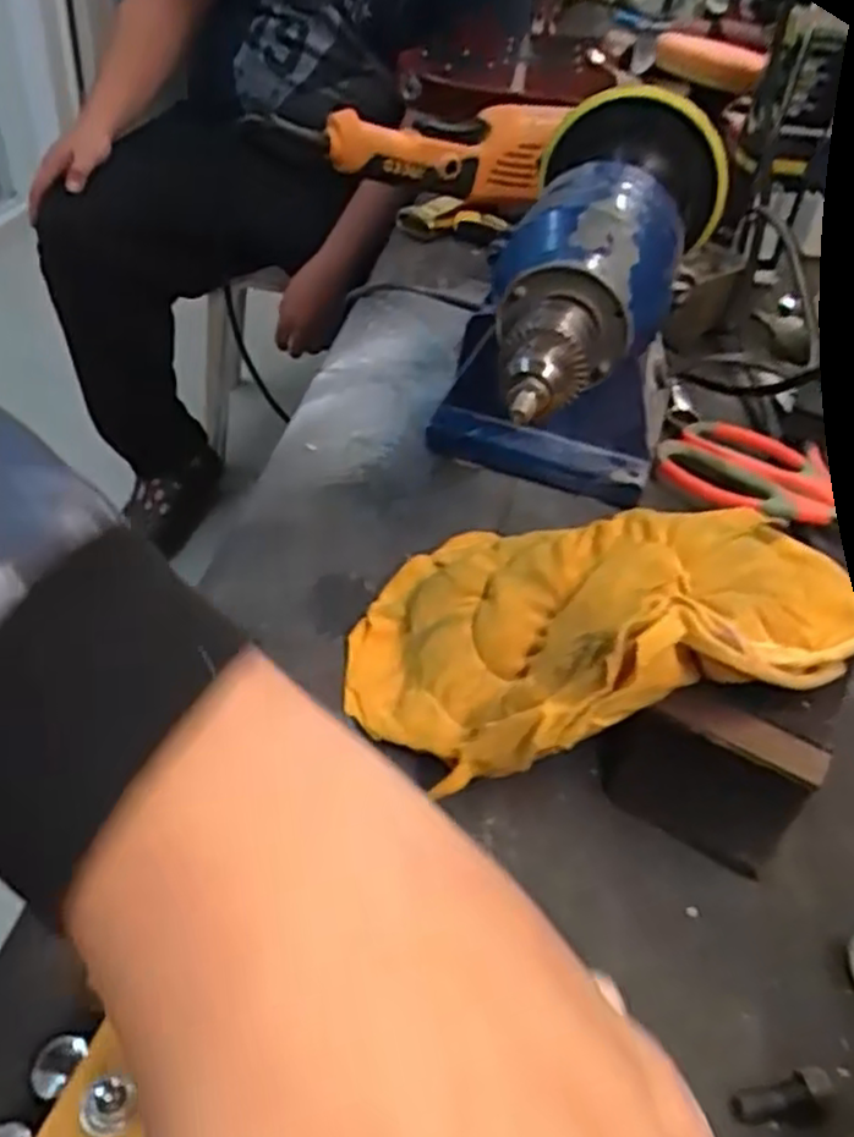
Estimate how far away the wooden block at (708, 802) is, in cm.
32.3
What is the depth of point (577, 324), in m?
0.445
